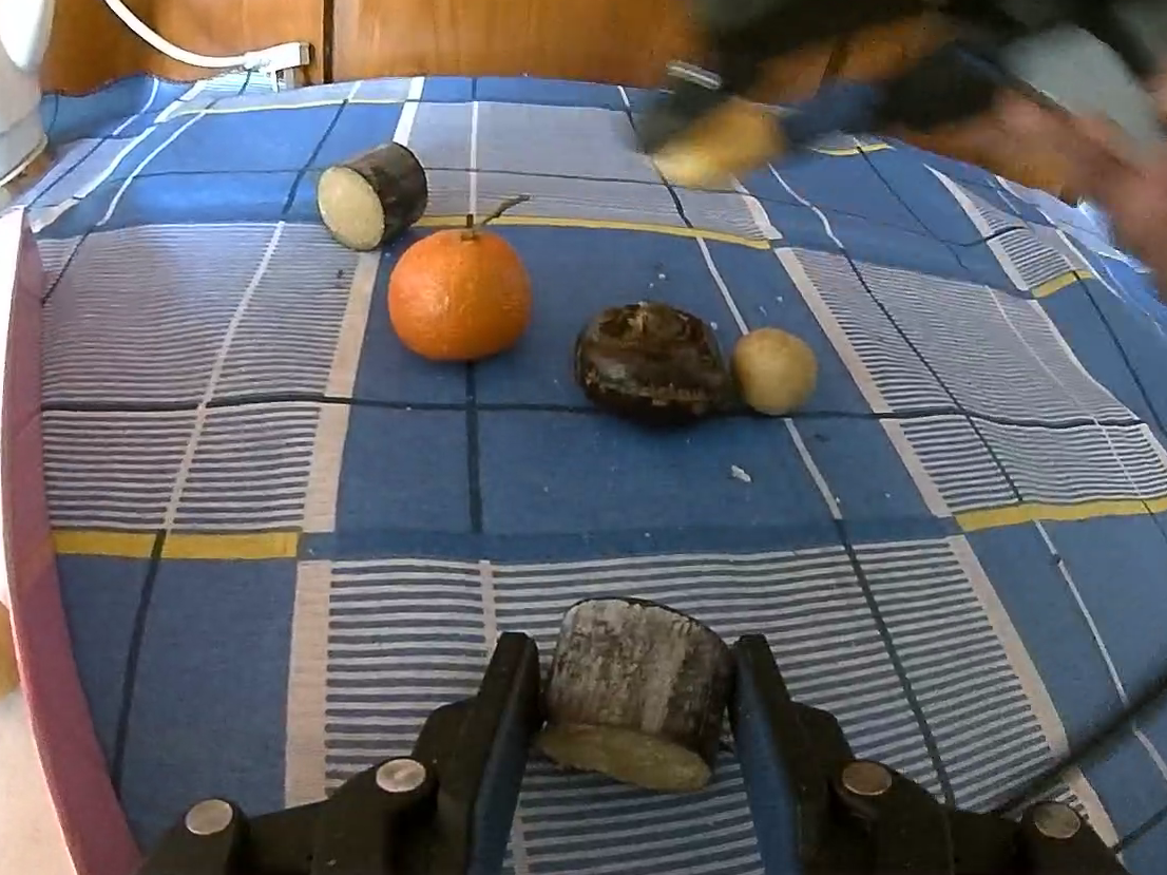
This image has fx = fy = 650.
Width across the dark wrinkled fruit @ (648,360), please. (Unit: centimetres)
About 4.2 cm.
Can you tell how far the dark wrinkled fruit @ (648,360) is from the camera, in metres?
About 0.169 m.
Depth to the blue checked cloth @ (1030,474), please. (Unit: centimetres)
About 20.7 cm.
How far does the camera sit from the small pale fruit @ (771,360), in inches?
About 7.2 in.
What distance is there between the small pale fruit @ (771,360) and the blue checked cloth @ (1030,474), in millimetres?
About 114 mm.
